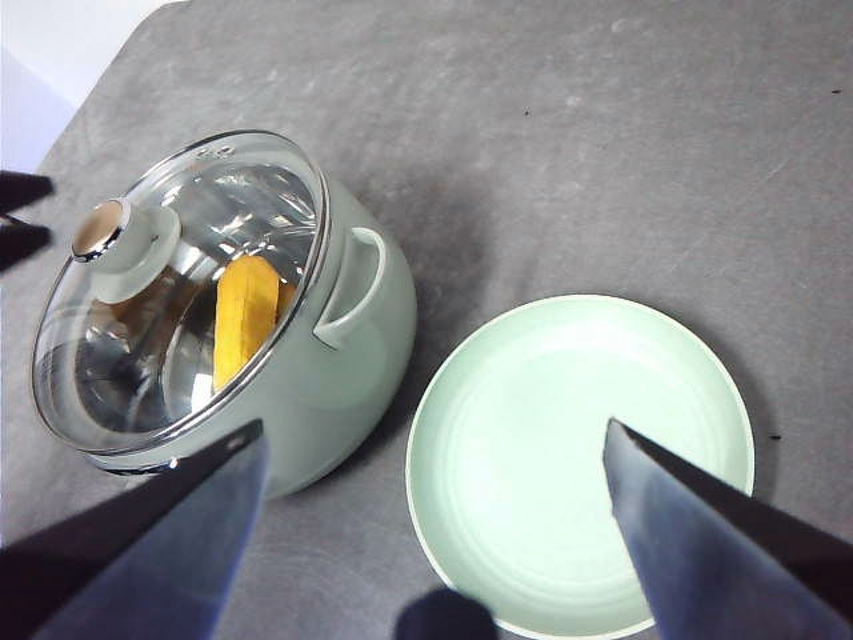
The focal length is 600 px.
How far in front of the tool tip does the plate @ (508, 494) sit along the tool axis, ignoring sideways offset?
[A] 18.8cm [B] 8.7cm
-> [A]
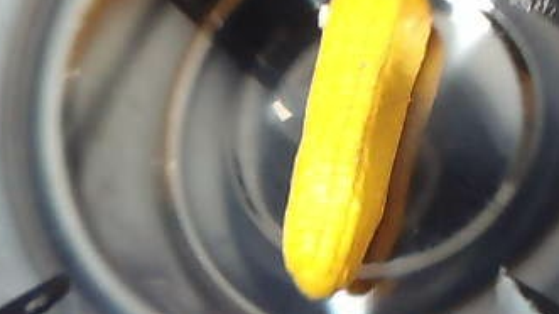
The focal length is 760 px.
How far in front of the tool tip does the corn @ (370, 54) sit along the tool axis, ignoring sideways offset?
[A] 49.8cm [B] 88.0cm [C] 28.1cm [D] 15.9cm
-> [D]
